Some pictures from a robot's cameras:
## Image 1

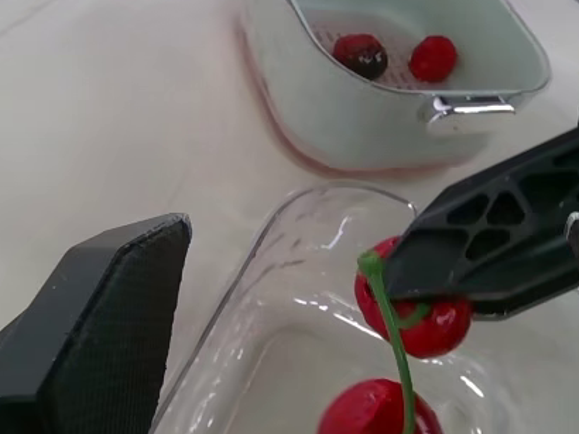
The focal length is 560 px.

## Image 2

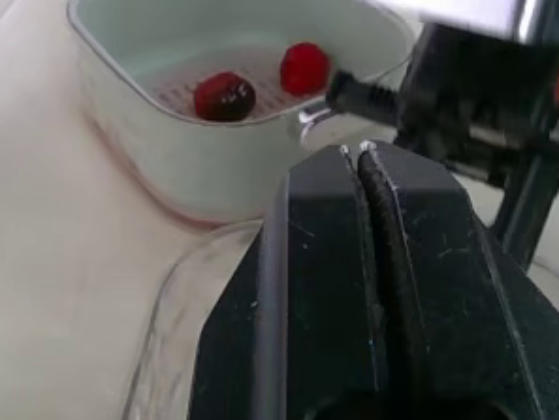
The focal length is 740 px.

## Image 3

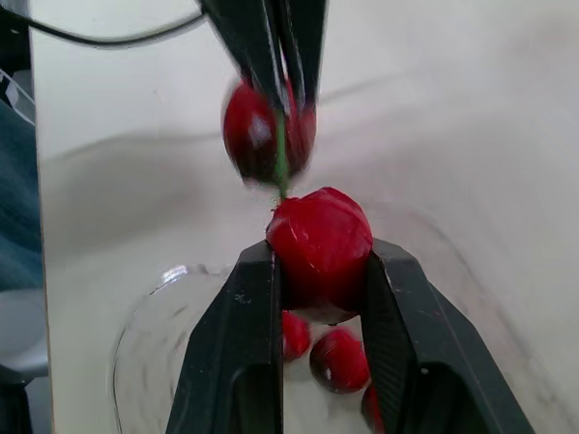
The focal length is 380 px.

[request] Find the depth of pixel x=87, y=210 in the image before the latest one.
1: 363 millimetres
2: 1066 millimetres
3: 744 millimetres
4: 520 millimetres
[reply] 1
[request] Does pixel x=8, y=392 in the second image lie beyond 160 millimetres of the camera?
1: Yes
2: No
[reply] 1
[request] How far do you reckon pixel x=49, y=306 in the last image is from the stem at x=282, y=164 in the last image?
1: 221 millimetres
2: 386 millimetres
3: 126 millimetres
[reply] 1
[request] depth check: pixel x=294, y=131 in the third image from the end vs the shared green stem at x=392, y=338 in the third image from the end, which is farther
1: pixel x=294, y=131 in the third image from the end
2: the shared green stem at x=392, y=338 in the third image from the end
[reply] 1
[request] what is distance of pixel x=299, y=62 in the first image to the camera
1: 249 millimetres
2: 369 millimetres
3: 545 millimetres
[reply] 1
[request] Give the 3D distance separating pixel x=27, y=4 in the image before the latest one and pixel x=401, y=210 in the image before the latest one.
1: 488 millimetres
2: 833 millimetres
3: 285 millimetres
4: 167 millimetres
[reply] 1
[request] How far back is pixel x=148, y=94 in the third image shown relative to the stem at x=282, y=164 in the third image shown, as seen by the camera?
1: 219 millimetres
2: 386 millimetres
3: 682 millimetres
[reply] 1
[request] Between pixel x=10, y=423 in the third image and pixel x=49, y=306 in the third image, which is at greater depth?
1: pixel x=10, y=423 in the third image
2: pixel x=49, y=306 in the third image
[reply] 1
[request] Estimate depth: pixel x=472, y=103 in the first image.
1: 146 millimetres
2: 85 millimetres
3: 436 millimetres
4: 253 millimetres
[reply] 4
